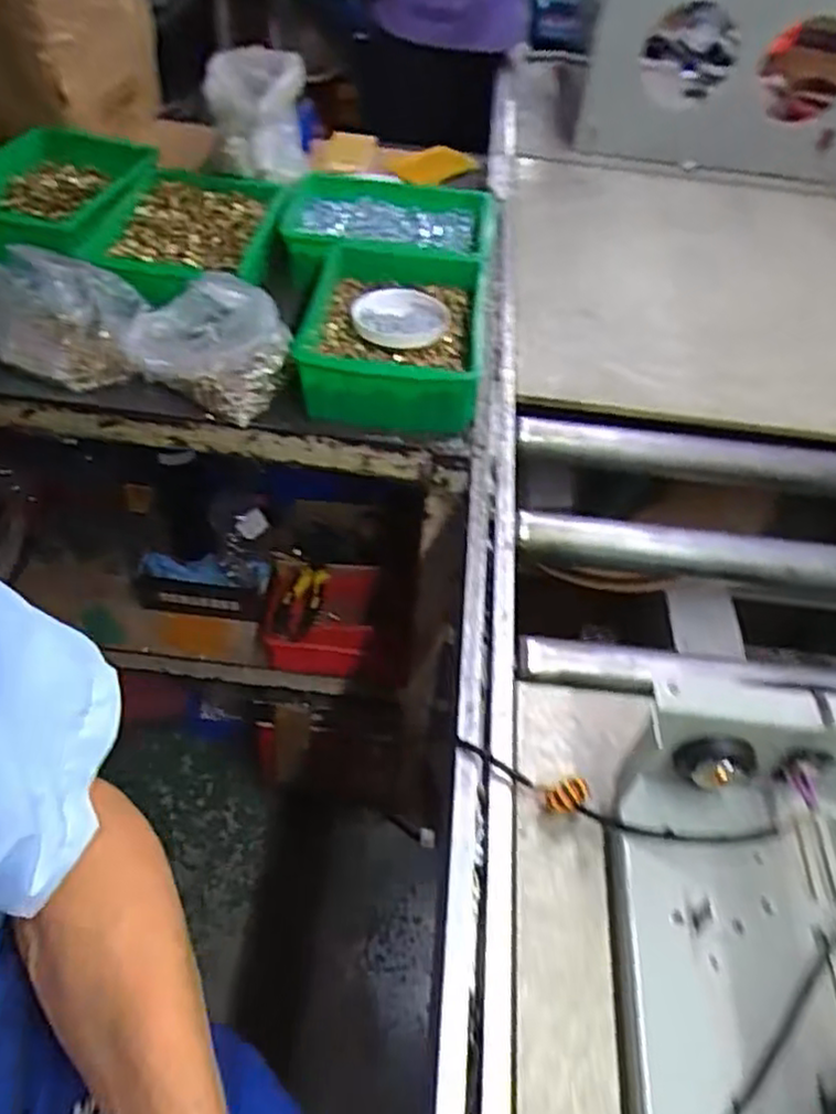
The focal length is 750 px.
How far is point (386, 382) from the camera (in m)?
0.765
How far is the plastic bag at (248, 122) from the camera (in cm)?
93.2
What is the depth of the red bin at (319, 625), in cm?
101.8
